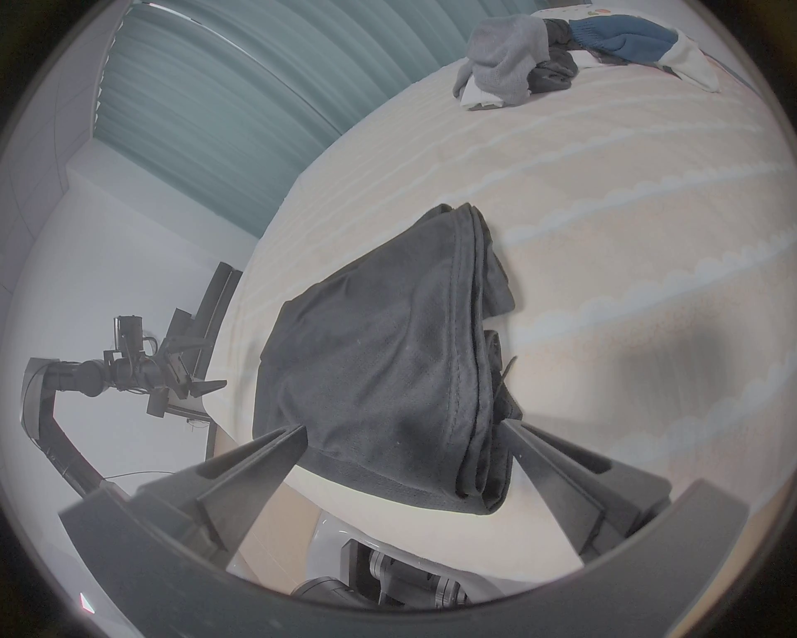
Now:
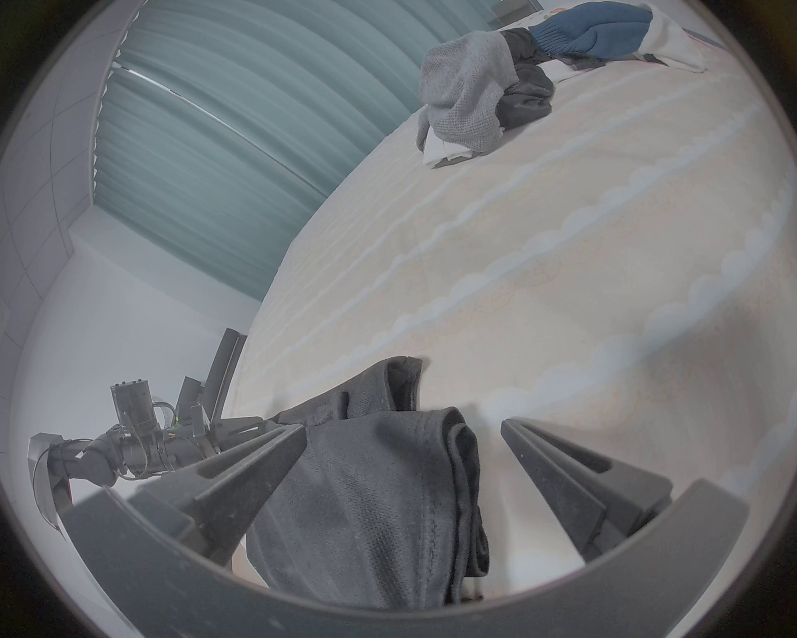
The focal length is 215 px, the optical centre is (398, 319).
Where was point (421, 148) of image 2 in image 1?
[456, 94]
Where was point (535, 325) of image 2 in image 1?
[540, 192]
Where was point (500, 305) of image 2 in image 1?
[518, 184]
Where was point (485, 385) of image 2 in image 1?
[507, 221]
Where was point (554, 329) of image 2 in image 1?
[552, 193]
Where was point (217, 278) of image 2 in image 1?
[215, 211]
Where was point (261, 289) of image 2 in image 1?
[260, 224]
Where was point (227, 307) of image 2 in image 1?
[223, 241]
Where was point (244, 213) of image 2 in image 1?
[253, 144]
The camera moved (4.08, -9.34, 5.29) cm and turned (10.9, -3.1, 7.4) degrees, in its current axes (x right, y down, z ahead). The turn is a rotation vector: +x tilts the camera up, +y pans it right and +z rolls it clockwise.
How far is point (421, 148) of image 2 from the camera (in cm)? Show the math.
Same point in image 1: (456, 94)
Lens distortion: too large to triangulate
Depth by eye ~ 33.1 cm
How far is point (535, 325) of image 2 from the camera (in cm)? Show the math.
Same point in image 1: (540, 192)
Lens distortion: too large to triangulate
Depth by eye ~ 10.0 cm
